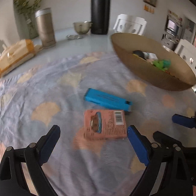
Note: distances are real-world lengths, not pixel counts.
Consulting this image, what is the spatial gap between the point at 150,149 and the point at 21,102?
0.227 metres

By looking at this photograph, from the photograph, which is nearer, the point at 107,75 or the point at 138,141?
the point at 138,141

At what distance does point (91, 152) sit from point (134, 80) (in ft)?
0.564

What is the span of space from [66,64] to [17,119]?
17.9 centimetres

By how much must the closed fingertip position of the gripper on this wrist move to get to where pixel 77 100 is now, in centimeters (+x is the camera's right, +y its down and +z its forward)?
(-2.9, -3.5, 3.1)

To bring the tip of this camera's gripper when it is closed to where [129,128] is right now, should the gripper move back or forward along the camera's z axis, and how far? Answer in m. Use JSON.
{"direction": "back", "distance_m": 0.023}

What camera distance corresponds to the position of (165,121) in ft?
0.458

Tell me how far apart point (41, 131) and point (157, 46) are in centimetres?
41.4

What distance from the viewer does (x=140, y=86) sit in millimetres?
191

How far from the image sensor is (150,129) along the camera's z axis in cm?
13.1

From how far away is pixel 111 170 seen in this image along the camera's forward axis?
0.094 meters

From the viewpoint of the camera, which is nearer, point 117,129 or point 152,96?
point 117,129

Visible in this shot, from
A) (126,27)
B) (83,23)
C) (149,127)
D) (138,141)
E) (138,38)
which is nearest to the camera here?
(138,141)

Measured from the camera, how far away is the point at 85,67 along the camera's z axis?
0.221m

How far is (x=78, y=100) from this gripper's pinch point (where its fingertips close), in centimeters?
5.4

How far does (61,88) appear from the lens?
0.176 metres

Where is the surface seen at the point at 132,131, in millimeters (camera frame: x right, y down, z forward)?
(40, 39, 97)

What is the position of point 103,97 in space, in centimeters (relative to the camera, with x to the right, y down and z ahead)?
(1.0, -0.1, 15.3)

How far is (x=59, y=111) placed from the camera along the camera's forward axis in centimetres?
14.4

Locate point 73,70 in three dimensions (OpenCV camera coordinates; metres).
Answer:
(-0.058, -0.069, 0.214)

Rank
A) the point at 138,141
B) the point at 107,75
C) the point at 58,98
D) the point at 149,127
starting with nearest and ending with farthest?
the point at 138,141
the point at 149,127
the point at 58,98
the point at 107,75

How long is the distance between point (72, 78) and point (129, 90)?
12.3 centimetres

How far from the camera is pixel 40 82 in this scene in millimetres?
184

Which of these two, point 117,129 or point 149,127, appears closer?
point 117,129

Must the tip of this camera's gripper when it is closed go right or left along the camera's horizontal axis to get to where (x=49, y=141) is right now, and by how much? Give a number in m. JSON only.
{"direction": "left", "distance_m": 0.040}

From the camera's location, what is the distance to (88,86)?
0.595 ft

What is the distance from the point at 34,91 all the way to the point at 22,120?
0.071 m
